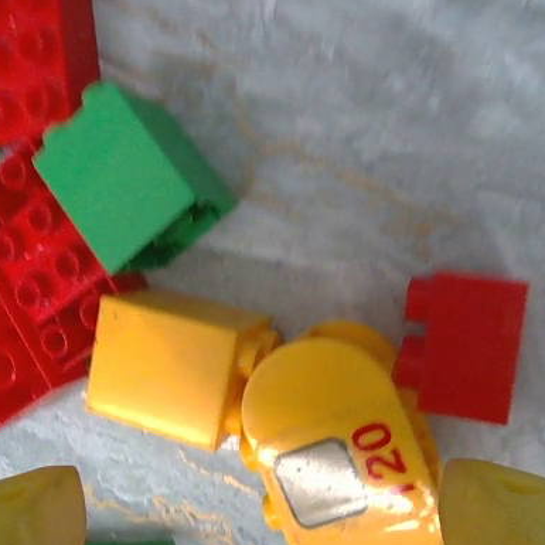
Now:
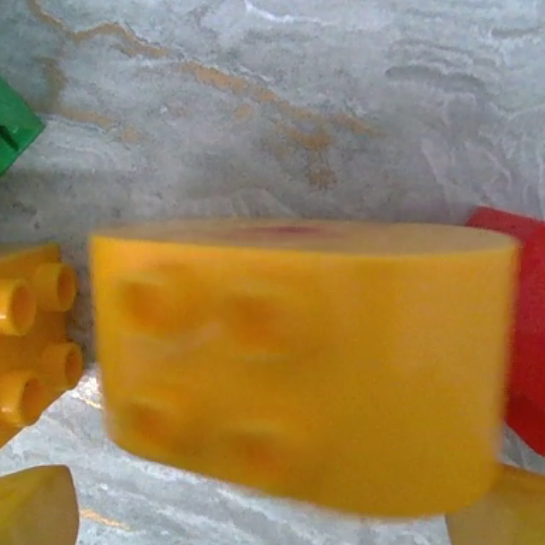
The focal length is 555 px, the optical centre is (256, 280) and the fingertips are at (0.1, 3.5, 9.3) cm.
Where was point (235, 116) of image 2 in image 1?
[367, 207]
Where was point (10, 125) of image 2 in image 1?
[221, 205]
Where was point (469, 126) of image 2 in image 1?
[532, 227]
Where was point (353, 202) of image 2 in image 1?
[446, 271]
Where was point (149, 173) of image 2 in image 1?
[304, 241]
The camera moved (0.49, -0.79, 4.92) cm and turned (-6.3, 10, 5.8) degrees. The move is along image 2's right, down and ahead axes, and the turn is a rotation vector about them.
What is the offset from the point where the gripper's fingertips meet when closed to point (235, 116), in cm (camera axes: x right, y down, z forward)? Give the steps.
Match in image 1: (367, 207)
Lens distortion: small
Corrected for the turn = (367, 207) rotated by (6.3, -10, -5.8) degrees = (259, 140)
Disparity in x = 259 - 235 = 24 px
Pixels from centre = 259 - 256 = 3 px
Depth = (focal length * move right - pixels from centre * move ahead) / disparity = (555 * 0.49 - 3 * 4.92) / 24 = (271.95 - 14.76) / 24 = 257.19 / 24 = 10.7 cm
Right of the camera = (x - centre x) * depth / focal length = (235 - 256) * 10.7 / 555 = -0.4 cm
Down from the camera = (y - centre y) * depth / focal length = (116 - 280) * 10.7 / 555 = -3.2 cm
From the fingertips = (right, down, depth) - fingertips = (-0.4, -3.2, 10.7) - (0.1, 3.5, 9.3) = (-0.5, -6.7, 1.4) cm
Between the fingers? no
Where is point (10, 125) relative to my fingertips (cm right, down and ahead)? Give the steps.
Match in image 1: (221, 205)
Lens distortion: small
Corrected for the turn = (221, 205) rotated by (6.3, -10, -5.8) degrees = (109, 148)
Disparity in x = 109 - 10 = 99 px
Pixels from centre = 109 - 256 = -147 px
Depth = (focal length * move right - pixels from centre * move ahead) / disparity = (555 * 0.49 - (-147) * 4.92) / 99 = (271.95 - (-723.24)) / 99 = 995.19 / 99 = 10.1 cm
Right of the camera = (x - centre x) * depth / focal length = (10 - 256) * 10.1 / 555 = -4.5 cm
Down from the camera = (y - centre y) * depth / focal length = (125 - 280) * 10.1 / 555 = -2.8 cm
From the fingertips = (right, down, depth) - fingertips = (-4.5, -2.8, 10.1) - (0.1, 3.5, 9.3) = (-4.6, -6.3, 0.8) cm
Between the fingers? no
